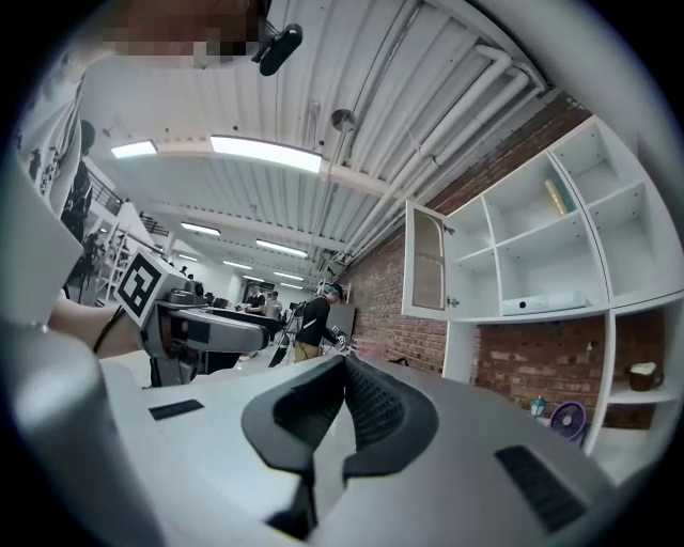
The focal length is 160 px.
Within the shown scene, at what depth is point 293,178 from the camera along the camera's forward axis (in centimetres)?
214.4

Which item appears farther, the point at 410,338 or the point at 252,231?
the point at 252,231

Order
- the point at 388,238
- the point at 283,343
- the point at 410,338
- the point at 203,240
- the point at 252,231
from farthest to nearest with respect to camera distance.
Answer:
the point at 203,240, the point at 252,231, the point at 388,238, the point at 283,343, the point at 410,338

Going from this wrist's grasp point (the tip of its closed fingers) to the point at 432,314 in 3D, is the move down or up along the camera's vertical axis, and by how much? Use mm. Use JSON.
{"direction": "down", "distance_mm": 154}

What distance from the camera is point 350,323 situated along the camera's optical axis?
3.078 meters

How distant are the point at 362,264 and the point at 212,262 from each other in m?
4.822

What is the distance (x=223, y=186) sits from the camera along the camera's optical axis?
7.769ft

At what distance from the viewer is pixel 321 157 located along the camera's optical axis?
1.363 m

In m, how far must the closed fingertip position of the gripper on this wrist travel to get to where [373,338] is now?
2.402

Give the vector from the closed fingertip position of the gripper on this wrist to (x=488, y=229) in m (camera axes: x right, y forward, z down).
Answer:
(0.948, 0.712, -0.338)

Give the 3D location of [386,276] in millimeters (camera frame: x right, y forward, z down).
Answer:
(633, 2346, 46)

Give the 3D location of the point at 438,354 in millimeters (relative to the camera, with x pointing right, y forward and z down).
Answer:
(769, 1117, 657)

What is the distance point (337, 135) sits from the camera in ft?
4.697

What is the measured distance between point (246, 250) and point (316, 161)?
409.7 centimetres

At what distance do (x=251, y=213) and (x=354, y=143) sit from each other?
2729 mm

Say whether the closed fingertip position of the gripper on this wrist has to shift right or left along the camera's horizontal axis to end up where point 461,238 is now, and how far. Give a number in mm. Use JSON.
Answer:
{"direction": "right", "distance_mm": 801}

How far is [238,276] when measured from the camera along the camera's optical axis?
4621 mm

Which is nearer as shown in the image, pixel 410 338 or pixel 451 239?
pixel 451 239

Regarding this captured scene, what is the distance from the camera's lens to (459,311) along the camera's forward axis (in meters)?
0.779

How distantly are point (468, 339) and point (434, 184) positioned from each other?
1402 mm

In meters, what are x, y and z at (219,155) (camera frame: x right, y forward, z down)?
(-1.566, 1.467, -1.489)

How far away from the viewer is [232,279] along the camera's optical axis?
4549mm

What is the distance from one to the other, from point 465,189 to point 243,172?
2.929 m

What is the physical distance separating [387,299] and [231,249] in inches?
187.23

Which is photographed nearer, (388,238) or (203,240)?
(388,238)

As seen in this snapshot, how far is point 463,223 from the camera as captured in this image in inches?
36.16

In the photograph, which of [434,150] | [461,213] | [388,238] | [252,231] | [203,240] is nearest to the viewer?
[461,213]
